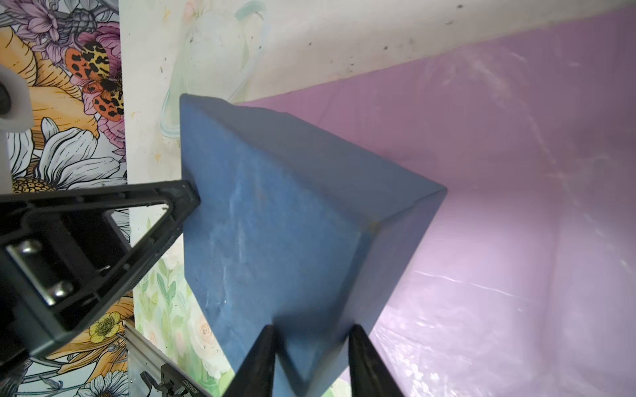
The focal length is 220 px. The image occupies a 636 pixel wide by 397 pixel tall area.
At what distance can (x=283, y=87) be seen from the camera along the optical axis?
0.24 meters

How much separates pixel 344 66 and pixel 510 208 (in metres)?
0.17

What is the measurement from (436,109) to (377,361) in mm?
166

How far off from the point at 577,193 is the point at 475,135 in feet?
0.20

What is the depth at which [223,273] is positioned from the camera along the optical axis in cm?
12.5

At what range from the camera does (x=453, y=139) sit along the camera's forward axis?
16.0 cm

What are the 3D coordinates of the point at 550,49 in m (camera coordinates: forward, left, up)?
(0.132, -0.141, 0.090)

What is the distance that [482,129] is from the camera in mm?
151

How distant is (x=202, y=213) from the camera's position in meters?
0.13

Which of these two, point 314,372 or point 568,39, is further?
point 568,39

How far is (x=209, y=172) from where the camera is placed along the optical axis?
118mm

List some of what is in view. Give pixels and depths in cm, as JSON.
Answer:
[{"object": "gift box", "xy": [275, 223], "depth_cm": 8.7}, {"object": "black plate", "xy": [187, 384], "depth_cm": 38.9}]

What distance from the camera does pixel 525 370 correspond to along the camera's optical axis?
0.15 meters

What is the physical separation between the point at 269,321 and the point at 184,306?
37.6 cm

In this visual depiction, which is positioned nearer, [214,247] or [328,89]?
[214,247]

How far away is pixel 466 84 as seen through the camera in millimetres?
154

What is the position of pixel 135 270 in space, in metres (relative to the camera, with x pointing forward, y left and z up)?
(0.114, 0.091, -0.029)

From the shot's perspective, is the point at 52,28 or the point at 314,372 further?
the point at 52,28
